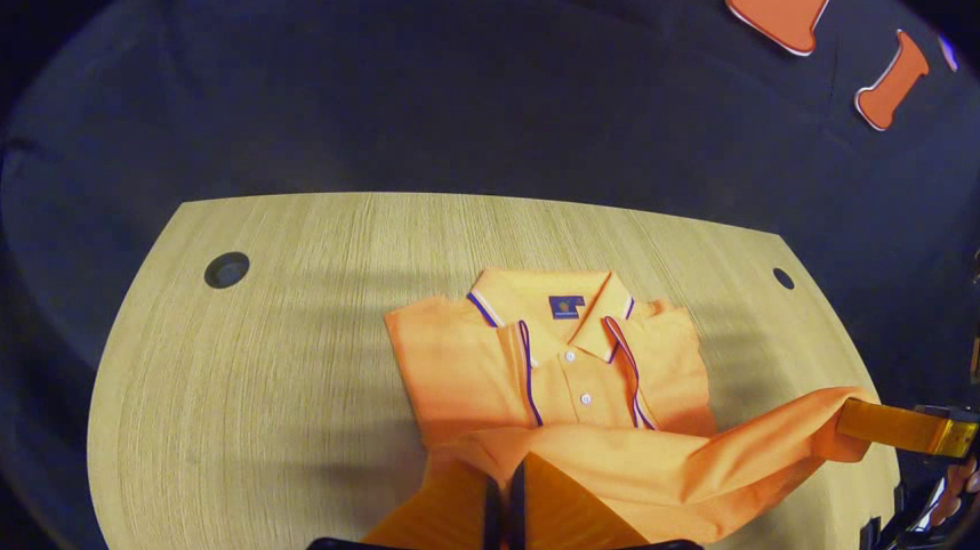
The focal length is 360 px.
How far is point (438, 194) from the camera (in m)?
0.48
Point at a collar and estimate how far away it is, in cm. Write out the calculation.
Pixel: (512, 292)
Edges: (480, 314), (627, 318)
Size in the image = sqrt((627 - 480)**2 + (318 - 314)**2) = 147 px
Real size ~ 15.9 cm
Depth = focal length * real size / size in the image = 360 * 15.9 / 147 = 38.9 cm
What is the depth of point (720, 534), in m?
0.20
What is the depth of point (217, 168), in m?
0.34
